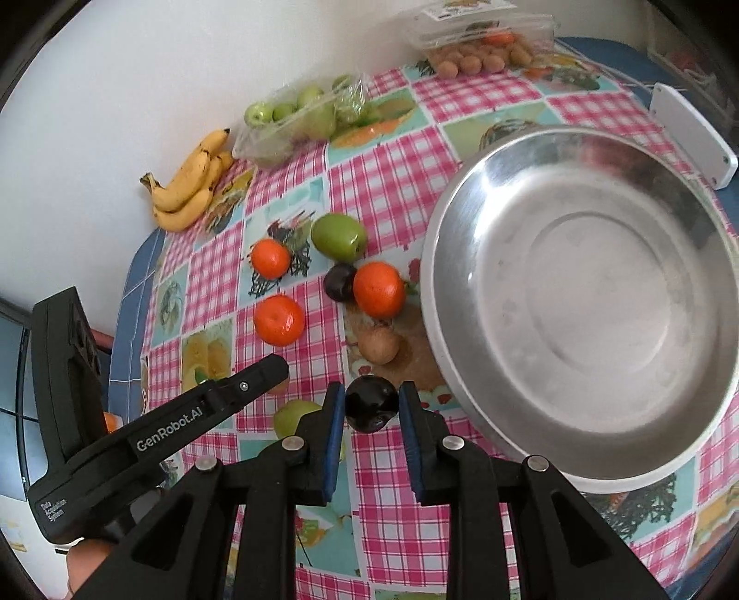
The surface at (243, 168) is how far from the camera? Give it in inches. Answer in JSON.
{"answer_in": 15.2}
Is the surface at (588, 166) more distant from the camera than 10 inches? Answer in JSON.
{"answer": false}
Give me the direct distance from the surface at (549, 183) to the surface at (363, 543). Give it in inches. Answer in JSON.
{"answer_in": 11.6}
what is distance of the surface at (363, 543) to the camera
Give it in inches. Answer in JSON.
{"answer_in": 6.0}
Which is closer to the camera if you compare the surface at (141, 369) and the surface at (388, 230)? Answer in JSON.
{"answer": "surface at (388, 230)"}
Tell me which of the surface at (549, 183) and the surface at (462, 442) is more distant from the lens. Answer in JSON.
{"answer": "surface at (549, 183)"}
